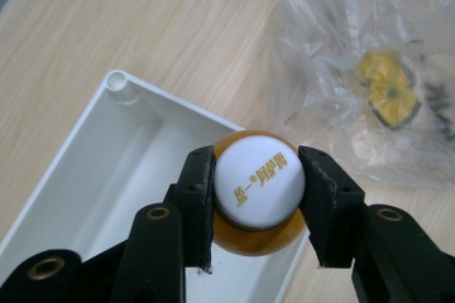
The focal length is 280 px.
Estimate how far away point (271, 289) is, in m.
0.244
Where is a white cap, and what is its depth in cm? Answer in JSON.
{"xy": [259, 179], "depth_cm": 9.2}
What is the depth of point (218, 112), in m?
0.300
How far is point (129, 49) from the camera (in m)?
0.319
